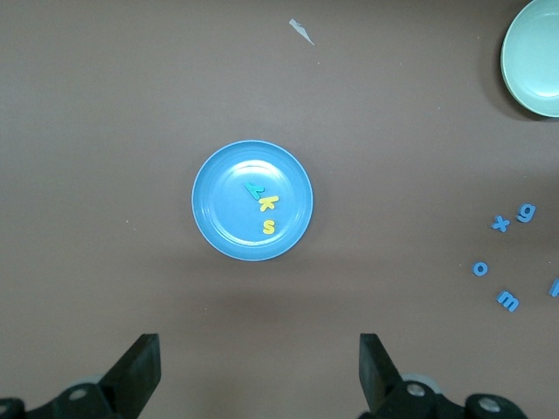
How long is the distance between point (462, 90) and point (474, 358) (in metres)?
0.48

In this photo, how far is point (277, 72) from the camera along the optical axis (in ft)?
1.82

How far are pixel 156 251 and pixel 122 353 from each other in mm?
195

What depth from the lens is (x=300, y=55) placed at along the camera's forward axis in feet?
1.81

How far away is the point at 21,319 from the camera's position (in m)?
0.59

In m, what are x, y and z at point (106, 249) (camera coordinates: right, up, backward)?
(-0.301, -0.062, -0.578)

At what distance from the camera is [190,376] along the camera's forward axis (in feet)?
1.99

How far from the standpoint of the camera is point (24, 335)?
588mm

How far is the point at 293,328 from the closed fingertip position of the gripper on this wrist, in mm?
461

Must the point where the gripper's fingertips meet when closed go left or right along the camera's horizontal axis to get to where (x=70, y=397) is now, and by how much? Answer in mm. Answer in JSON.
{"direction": "left", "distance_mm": 53}

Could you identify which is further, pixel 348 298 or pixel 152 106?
pixel 348 298

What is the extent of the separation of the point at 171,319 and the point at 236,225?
0.20m

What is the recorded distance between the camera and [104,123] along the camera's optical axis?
0.56 m

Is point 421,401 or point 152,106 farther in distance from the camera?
point 152,106

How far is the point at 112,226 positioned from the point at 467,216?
0.62 m

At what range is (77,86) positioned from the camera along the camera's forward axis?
0.55 meters

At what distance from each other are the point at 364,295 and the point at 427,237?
15.0 centimetres

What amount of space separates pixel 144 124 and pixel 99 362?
42.7 cm

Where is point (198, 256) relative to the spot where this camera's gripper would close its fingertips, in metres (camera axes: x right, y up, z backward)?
(-0.134, -0.012, -0.419)

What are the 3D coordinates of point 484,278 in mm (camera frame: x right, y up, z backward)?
(363, -118, -603)

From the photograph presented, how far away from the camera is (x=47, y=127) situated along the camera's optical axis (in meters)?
0.55

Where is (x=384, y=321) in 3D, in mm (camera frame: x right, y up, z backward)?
(184, -195, -605)

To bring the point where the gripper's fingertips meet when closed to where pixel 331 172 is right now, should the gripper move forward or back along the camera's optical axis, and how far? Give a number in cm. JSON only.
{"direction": "forward", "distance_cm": 41.1}

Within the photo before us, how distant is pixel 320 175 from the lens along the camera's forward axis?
576 millimetres
